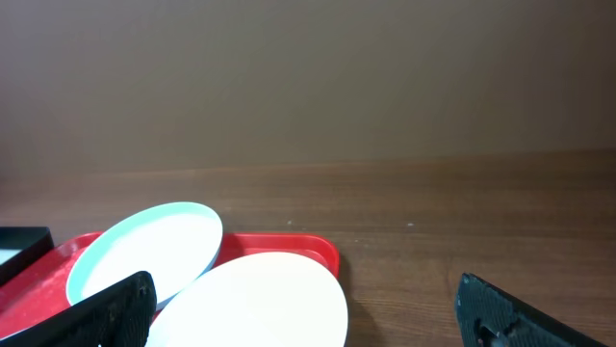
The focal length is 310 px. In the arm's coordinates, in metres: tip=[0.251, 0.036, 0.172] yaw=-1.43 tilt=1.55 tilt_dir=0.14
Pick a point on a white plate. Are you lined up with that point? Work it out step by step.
White plate: at (260, 304)
Spot straight below the gripper: below the image
Error right in the image ≈ -0.069 m
Error up in the image ≈ 0.157 m
Image right, in the arm's axes = (cos(yaw), sin(yaw)) = (cos(-1.43), sin(-1.43)) = (0.140, -0.990)
Image up, in the arm's axes = (-sin(yaw), cos(yaw)) = (0.990, 0.140)
Move = error right * image right + error up * image up = -0.069 * (0.140, -0.990) + 0.157 * (0.990, 0.140) = (0.146, 0.090) m
New position = tip + move = (0.251, 0.036) + (0.146, 0.090) = (0.397, 0.126) m
Distance to move = sqrt(0.146^2 + 0.090^2) = 0.172 m
Lined up (within 0.02 m)? 0.172 >= 0.02, so no
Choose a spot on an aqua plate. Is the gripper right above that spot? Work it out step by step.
Aqua plate: at (144, 252)
Spot straight below the gripper: below the image
Error right in the image ≈ -0.241 m
Error up in the image ≈ 0.259 m
Image right, in the arm's axes = (cos(yaw), sin(yaw)) = (cos(-1.43), sin(-1.43)) = (0.140, -0.990)
Image up, in the arm's axes = (-sin(yaw), cos(yaw)) = (0.990, 0.140)
Move = error right * image right + error up * image up = -0.241 * (0.140, -0.990) + 0.259 * (0.990, 0.140) = (0.223, 0.275) m
New position = tip + move = (0.251, 0.036) + (0.223, 0.275) = (0.474, 0.311) m
Distance to move = sqrt(0.223^2 + 0.275^2) = 0.354 m
Lined up (within 0.02 m)? 0.354 >= 0.02, so no
